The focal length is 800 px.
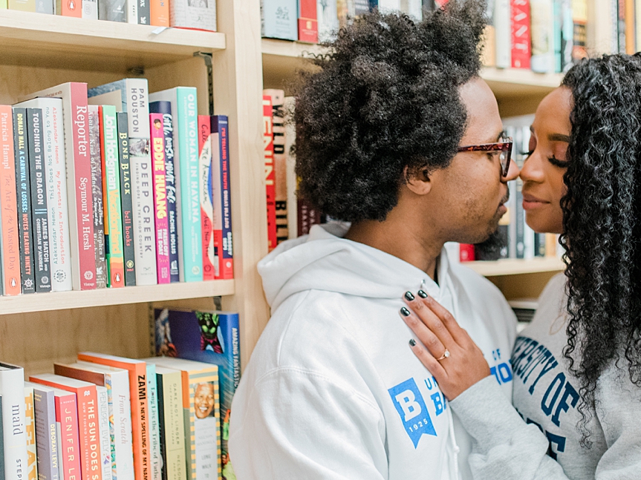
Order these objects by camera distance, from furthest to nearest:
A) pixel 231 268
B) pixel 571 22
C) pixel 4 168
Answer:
pixel 571 22 > pixel 231 268 > pixel 4 168

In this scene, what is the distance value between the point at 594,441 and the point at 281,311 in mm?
485

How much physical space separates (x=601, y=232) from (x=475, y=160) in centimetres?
23

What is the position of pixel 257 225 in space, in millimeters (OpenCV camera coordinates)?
(-92, -20, 1188)

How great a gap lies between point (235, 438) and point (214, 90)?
0.50 meters

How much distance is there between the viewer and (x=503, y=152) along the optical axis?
124 cm

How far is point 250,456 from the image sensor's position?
1060 millimetres

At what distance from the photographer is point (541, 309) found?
1363 millimetres

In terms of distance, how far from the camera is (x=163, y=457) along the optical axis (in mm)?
1131

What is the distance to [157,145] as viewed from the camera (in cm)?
112

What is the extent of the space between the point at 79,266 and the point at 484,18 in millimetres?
719

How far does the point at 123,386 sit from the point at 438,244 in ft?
1.69

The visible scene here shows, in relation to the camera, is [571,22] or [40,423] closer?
[40,423]

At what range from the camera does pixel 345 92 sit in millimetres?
1164

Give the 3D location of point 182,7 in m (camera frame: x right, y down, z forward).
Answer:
(-0.19, -0.32, 1.14)

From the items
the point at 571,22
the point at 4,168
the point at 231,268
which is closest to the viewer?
the point at 4,168

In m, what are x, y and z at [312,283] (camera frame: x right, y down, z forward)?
(-0.01, 0.06, 1.12)

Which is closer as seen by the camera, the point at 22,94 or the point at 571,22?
the point at 22,94

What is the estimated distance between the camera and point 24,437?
101 cm

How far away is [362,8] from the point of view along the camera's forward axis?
4.29 ft

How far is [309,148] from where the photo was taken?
1.20 metres

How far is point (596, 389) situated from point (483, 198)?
33 cm
